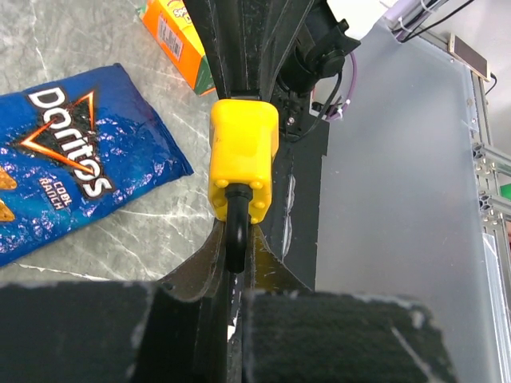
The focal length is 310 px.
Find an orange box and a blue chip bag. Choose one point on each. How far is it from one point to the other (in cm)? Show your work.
Orange box: at (165, 17), depth ≈ 40.1 cm
Blue chip bag: at (85, 147), depth ≈ 34.1 cm
Difference across the image ≈ 19.0 cm
Depth difference = 40.1 - 34.1 = 6.0 cm
Distance = √(difference across the image² + depth difference²) = √(19.0² + 6.0²) = 19.9 cm
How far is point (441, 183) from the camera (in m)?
0.610
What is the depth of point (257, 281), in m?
0.082
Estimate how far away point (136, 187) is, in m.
0.353
